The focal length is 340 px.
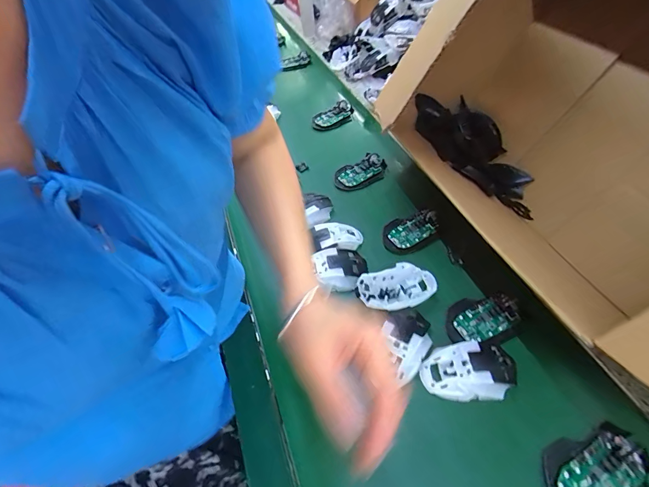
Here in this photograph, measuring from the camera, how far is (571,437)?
15.21 inches

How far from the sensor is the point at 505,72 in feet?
2.436

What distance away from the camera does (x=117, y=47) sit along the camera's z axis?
0.172m

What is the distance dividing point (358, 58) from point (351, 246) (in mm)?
636

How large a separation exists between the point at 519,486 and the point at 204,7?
0.522m

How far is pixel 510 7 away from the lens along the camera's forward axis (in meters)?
0.612

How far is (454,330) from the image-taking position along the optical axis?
48.0 cm

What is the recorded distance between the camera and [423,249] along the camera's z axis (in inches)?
22.51

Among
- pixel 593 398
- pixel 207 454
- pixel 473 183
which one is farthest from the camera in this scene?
pixel 473 183

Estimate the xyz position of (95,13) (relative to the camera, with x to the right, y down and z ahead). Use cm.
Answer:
(-10.7, -10.8, 16.1)

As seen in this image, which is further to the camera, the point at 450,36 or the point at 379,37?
the point at 379,37

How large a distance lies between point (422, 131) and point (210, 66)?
0.543m

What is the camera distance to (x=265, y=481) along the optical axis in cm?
38.1

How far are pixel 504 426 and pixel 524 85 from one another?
619 millimetres

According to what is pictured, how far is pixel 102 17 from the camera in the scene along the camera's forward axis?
0.163 meters

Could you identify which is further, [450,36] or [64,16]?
[450,36]

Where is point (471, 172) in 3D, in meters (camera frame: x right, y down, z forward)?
(0.253, -0.122, 0.592)

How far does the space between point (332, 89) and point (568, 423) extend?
0.899m

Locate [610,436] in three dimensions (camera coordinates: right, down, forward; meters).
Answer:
(0.311, 0.210, 0.374)

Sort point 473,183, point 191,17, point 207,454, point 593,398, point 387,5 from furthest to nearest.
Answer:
point 387,5 > point 473,183 > point 207,454 > point 593,398 > point 191,17

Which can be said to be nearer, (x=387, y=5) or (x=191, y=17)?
(x=191, y=17)

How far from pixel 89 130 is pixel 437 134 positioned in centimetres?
60.3

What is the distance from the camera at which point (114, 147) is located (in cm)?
18.4
